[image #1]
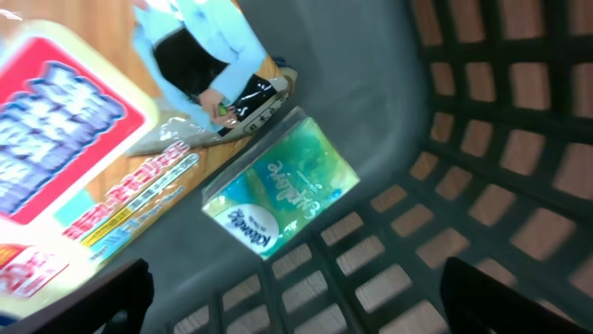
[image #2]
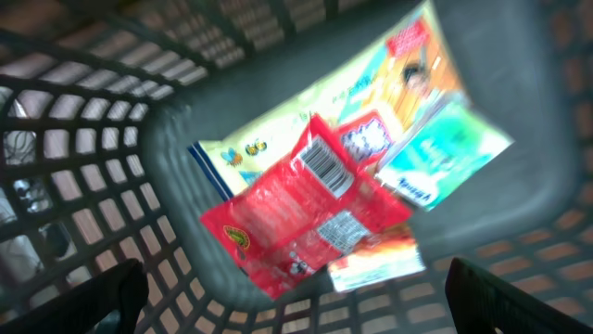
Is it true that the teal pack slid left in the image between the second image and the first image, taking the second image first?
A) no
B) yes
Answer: B)
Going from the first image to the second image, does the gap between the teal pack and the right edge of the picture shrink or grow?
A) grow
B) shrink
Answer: B)
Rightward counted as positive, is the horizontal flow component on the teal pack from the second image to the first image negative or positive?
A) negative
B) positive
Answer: A)
